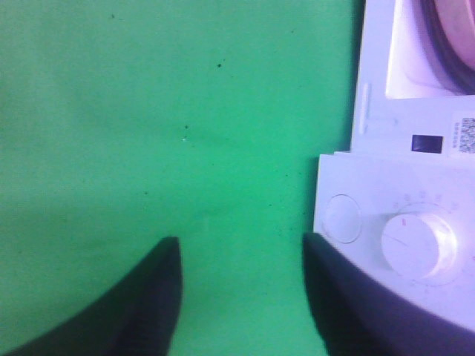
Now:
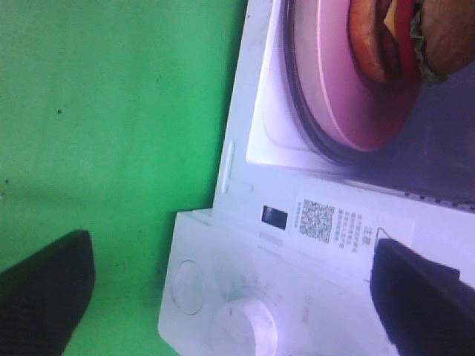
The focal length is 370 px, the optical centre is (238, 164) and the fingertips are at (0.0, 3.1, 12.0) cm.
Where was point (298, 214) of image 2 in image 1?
[457, 134]
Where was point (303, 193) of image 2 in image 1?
[460, 113]
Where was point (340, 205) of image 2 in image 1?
out of view
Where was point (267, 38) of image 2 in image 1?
out of view
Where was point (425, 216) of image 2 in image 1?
out of view
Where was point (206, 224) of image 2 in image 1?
[354, 158]
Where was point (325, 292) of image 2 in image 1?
out of view
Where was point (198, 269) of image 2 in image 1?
[352, 200]
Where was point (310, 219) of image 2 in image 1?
[472, 136]
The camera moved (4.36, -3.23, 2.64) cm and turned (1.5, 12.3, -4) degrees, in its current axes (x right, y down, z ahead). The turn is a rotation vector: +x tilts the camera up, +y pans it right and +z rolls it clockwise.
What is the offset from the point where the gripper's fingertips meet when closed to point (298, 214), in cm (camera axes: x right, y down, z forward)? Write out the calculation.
Match in image 1: (457, 134)
Lens distortion: small
Without the rotation = (457, 134) rotated by (-1.5, -12.3, 4) degrees = (361, 157)
Disparity in x = 361 - 298 = 63 px
Pixels from centre = 361 - 238 = 123 px
Depth = (focal length * move right - pixels from centre * move ahead) / disparity = (370 * 4.36 - 123 * 2.64) / 63 = (1613.2 - 324.72) / 63 = 1288.48 / 63 = 20.5 cm
Right of the camera = (x - centre x) * depth / focal length = (298 - 238) * 20.5 / 370 = 3.3 cm
Down from the camera = (y - centre y) * depth / focal length = (214 - 164) * 20.5 / 370 = 2.8 cm
From the fingertips = (right, down, depth) - fingertips = (3.3, 2.8, 20.5) - (0.0, 3.1, 12.0) = (3.3, -0.3, 8.5) cm
Between the fingers? no
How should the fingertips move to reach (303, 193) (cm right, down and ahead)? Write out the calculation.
Match in image 1: (460, 113)
Lens distortion: small
Without the rotation = (460, 113) rotated by (-1.5, -12.3, 4) degrees = (365, 139)
Disparity in x = 365 - 303 = 62 px
Pixels from centre = 365 - 238 = 127 px
Depth = (focal length * move right - pixels from centre * move ahead) / disparity = (370 * 4.36 - 127 * 2.64) / 62 = (1613.2 - 335.28) / 62 = 1277.92 / 62 = 20.6 cm
Right of the camera = (x - centre x) * depth / focal length = (303 - 238) * 20.6 / 370 = 3.6 cm
Down from the camera = (y - centre y) * depth / focal length = (193 - 164) * 20.6 / 370 = 1.6 cm
From the fingertips = (right, down, depth) - fingertips = (3.6, 1.6, 20.6) - (0.0, 3.1, 12.0) = (3.6, -1.5, 8.6) cm
Between the fingers? no
